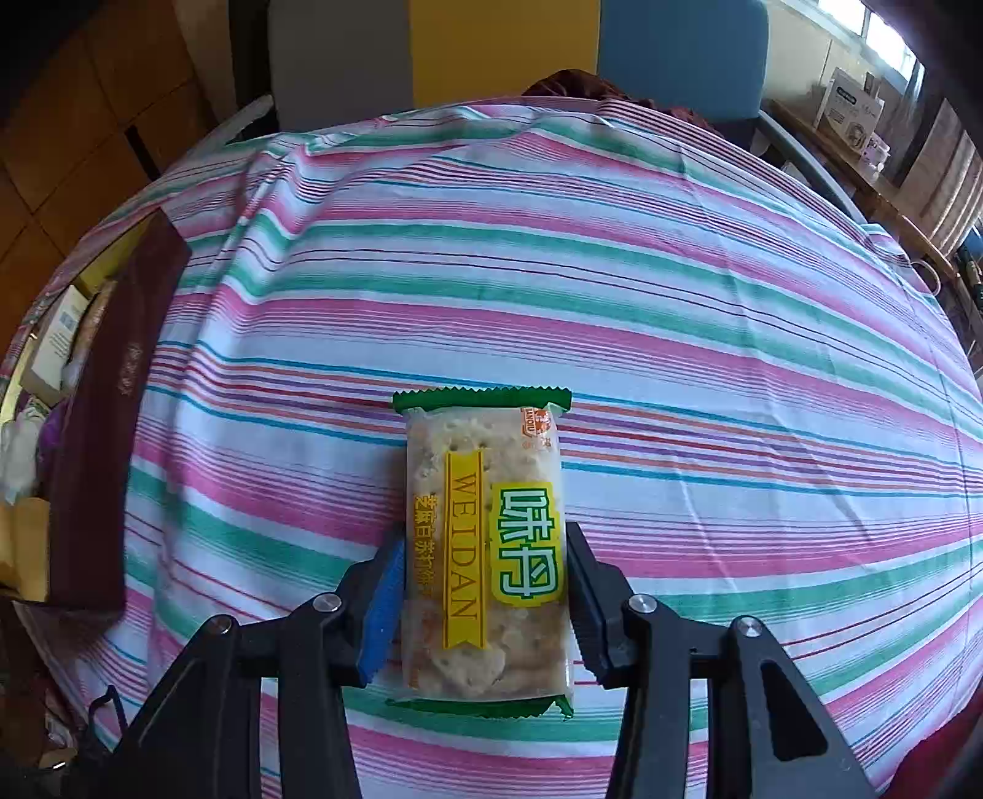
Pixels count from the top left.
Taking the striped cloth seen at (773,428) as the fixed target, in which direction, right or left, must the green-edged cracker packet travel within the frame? right
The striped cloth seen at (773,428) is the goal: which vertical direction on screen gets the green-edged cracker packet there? up
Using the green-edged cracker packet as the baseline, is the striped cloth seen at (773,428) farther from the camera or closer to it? farther
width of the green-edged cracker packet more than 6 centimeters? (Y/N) N
